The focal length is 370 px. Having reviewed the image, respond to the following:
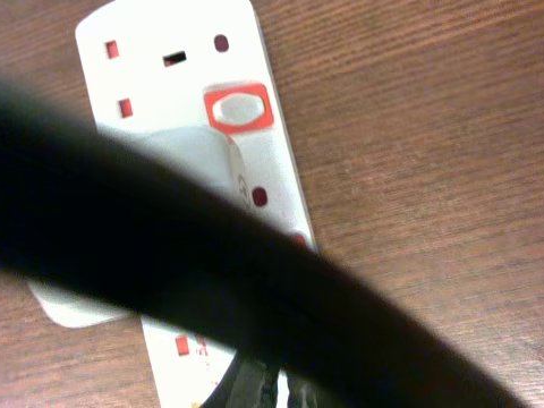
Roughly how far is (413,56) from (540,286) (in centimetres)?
9.9

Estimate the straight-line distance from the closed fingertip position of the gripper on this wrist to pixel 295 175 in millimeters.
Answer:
57

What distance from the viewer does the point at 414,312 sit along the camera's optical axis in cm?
14.1

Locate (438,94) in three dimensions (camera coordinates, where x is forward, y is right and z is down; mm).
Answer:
(139, 64, -42)

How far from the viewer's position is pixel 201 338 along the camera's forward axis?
4.93 inches

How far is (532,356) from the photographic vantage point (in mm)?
134

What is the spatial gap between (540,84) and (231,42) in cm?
11.4

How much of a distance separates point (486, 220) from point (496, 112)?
0.041 metres

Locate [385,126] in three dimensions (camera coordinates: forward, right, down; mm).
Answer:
(142, 44, -30)

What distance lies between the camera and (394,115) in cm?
14.2

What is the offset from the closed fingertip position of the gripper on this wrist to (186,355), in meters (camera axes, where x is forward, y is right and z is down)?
(0.032, -0.030, 0.018)

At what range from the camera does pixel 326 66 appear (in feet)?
0.479

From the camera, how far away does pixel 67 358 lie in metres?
0.163

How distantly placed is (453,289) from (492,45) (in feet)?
0.306

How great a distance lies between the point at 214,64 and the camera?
0.416 ft

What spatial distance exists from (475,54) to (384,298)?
9.9 centimetres

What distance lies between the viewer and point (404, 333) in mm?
141

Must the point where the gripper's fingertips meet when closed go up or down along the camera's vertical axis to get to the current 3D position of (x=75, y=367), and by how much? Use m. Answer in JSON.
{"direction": "down", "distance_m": 0.038}

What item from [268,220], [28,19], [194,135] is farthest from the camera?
[28,19]

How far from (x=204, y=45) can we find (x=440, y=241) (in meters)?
0.112

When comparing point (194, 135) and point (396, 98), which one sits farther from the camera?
point (396, 98)

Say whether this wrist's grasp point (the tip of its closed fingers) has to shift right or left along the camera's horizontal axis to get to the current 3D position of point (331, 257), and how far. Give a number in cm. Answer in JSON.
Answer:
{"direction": "right", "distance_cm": 2.3}

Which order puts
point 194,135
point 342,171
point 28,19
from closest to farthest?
1. point 194,135
2. point 342,171
3. point 28,19

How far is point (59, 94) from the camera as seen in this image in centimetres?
16.4

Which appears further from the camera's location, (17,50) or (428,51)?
(17,50)

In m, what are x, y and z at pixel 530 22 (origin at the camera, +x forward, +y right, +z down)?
(0.135, 0.097, -0.068)
